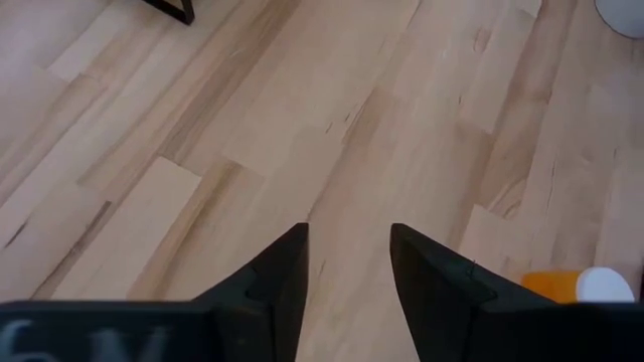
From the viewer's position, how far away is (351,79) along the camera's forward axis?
0.33 metres

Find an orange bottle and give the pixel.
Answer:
(579, 287)

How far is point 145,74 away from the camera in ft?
0.94

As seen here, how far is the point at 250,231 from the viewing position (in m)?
0.27

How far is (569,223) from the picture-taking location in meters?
0.33

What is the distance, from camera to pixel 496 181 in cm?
33.0

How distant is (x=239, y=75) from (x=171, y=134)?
8.3cm

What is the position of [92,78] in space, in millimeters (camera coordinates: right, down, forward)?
(-200, -91, 278)

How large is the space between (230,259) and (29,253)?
143 millimetres

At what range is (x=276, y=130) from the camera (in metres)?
0.30

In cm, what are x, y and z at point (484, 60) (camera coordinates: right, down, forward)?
(18.3, -14.1, 36.9)

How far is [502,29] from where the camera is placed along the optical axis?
38.7cm

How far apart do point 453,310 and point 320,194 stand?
22.7 centimetres

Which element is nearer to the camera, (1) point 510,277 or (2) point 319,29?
(1) point 510,277

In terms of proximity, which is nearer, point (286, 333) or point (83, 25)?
point (286, 333)

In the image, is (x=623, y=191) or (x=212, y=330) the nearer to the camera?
(x=212, y=330)

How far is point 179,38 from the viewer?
0.30 meters

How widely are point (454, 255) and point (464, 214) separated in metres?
0.26
